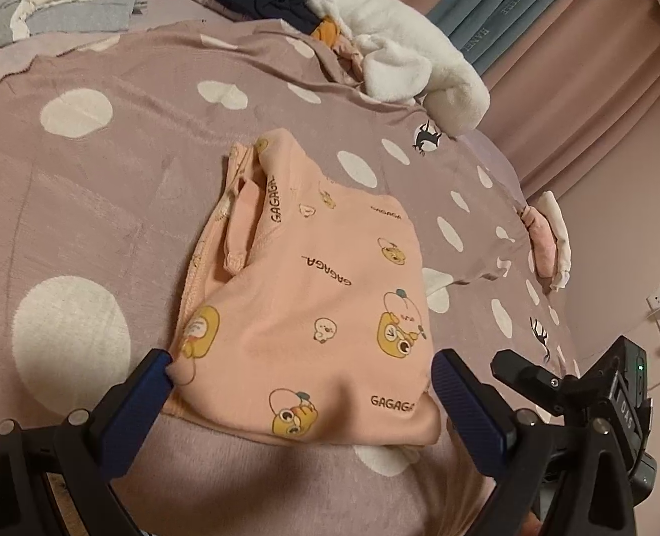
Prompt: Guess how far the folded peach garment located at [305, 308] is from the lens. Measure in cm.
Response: 14.7 centimeters

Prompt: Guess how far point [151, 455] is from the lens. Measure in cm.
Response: 9.5 centimeters

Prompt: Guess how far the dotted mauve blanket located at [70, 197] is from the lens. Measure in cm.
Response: 12.2 centimeters

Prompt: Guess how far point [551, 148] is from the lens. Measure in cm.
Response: 121.0 centimeters

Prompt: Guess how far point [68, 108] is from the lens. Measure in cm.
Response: 14.3 centimeters

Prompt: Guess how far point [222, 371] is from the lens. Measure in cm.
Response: 10.9 centimeters

